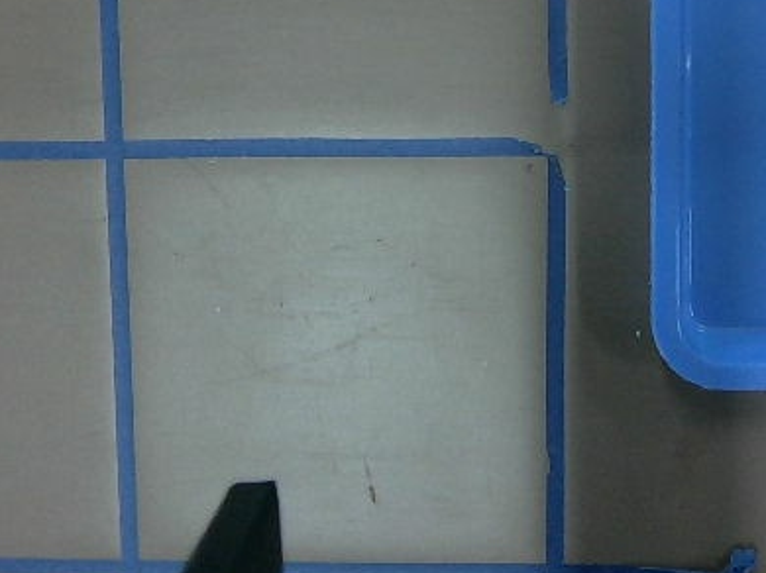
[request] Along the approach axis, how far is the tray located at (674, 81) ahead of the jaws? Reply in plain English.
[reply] To be level with the tray, the gripper must still advance 0.305 metres.
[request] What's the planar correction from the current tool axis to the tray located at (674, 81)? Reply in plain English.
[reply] The alignment correction needed for the tray located at (674, 81) in gripper coordinates is 0.076 metres right and 0.064 metres up.
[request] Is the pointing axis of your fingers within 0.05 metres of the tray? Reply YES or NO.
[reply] NO
